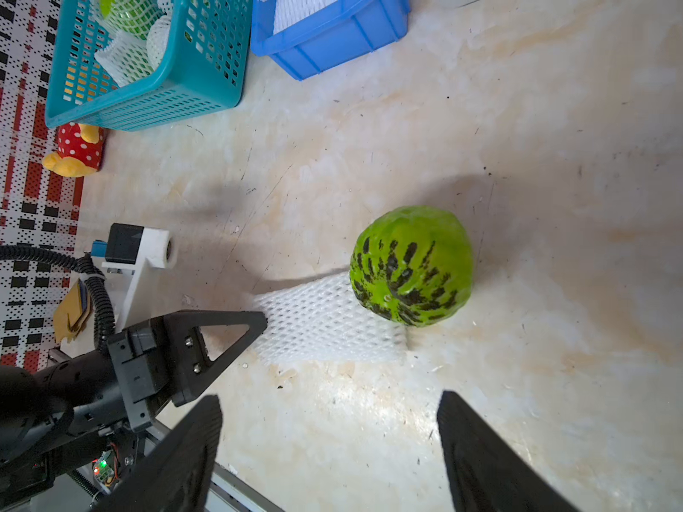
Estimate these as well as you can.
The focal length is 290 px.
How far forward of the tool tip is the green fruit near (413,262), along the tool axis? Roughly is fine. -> 8 centimeters.
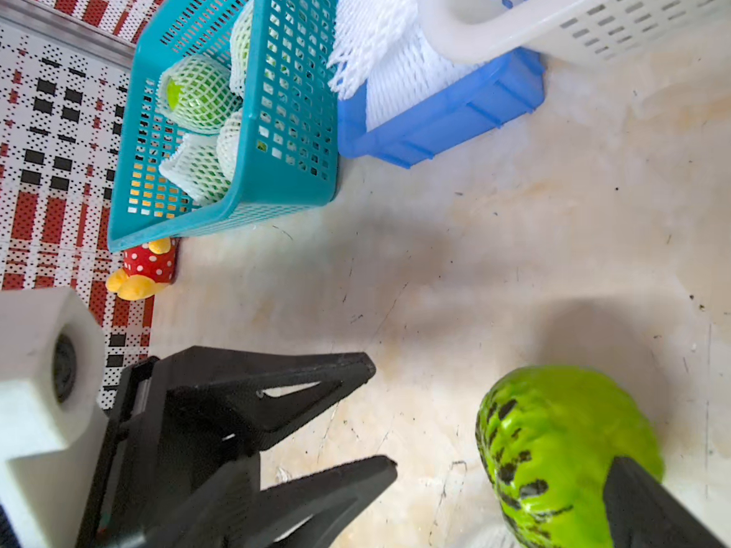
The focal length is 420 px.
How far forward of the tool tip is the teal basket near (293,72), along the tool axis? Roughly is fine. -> 30 centimeters.
